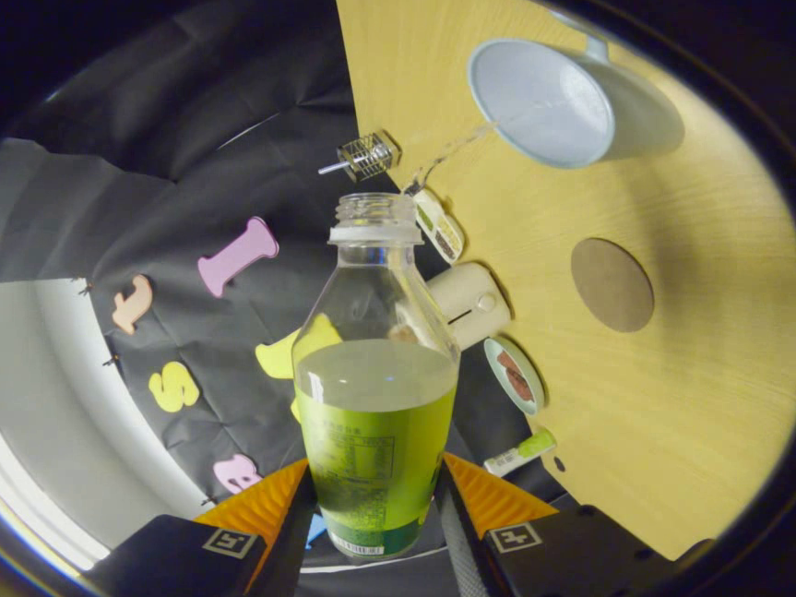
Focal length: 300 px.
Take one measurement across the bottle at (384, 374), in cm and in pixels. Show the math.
Physical size ≈ 5.7 cm
Edges: (296, 384), (458, 366)
Apparent size = √((458 - 296)² + (384 - 366)²) = 163 px
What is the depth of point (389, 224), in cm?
9.5
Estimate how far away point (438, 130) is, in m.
0.331
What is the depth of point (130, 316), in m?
0.834
